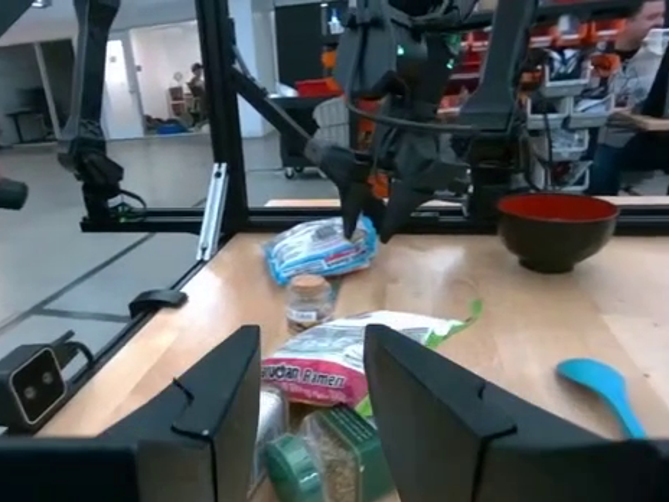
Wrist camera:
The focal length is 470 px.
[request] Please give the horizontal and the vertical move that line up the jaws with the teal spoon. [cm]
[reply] I'd say 21.3 cm to the right and 13.0 cm down.
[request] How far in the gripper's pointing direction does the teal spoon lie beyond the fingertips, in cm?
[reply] It's 18.0 cm.
